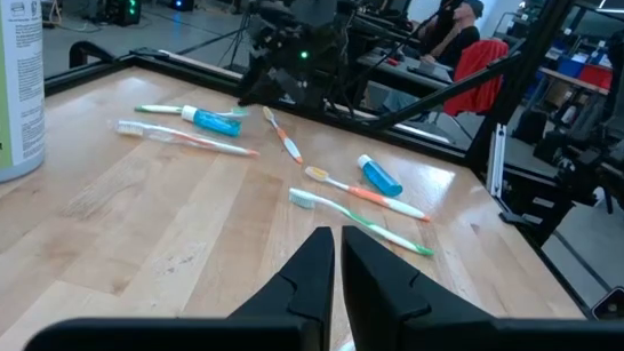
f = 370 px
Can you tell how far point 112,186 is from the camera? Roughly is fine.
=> That's 38 centimeters.
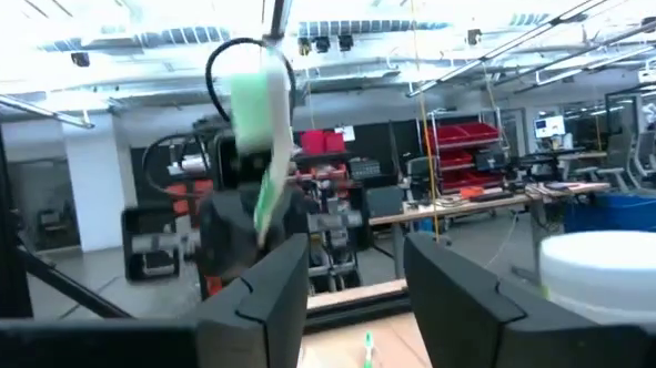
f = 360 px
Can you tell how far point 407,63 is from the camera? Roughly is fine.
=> That's 509 centimeters.
